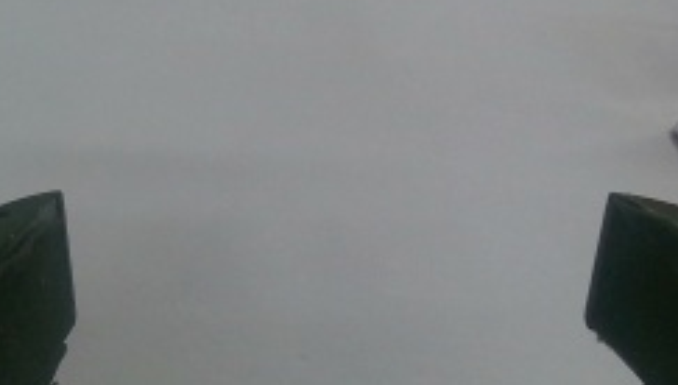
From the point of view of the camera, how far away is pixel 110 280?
0.160 metres

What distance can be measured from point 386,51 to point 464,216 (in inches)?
3.26

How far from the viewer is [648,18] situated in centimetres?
33.9

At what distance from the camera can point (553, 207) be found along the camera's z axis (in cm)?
22.9

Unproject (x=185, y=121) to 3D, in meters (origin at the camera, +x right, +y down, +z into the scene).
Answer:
(-0.053, -0.024, 0.203)

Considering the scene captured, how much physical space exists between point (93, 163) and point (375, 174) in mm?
94

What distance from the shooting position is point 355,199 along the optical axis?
0.670 feet

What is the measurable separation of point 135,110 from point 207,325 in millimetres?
82

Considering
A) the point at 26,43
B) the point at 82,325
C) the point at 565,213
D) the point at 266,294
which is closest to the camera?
the point at 82,325

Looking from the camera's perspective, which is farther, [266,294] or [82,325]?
[266,294]

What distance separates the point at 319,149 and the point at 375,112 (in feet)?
0.104

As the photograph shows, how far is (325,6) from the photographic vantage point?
10.41 inches

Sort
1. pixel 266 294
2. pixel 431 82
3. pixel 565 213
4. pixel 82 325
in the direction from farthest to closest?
pixel 431 82 → pixel 565 213 → pixel 266 294 → pixel 82 325

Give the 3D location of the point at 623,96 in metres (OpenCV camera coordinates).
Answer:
(0.125, -0.043, 0.287)

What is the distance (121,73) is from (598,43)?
226mm

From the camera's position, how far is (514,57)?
0.281 m

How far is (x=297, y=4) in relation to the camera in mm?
261

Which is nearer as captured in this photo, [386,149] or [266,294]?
[266,294]

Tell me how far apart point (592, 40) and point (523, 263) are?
15.2cm

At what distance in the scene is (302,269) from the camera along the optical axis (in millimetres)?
181

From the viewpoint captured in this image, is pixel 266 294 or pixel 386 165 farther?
pixel 386 165

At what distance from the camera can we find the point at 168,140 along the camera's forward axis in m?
0.196

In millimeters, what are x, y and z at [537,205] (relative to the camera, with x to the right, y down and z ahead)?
(70, 5, 227)
